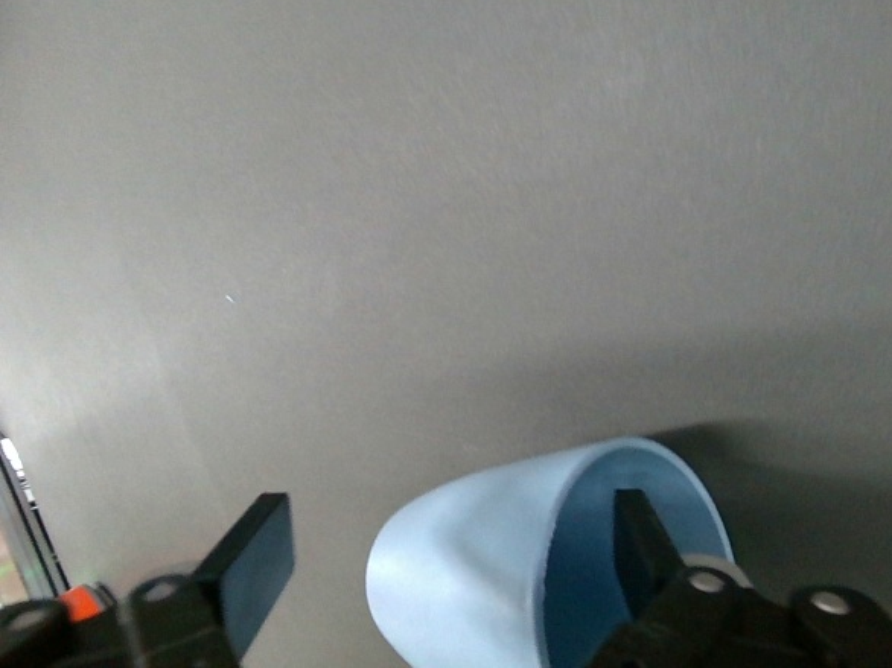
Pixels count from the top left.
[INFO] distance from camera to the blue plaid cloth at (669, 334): no blue plaid cloth visible
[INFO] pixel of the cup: (472, 585)
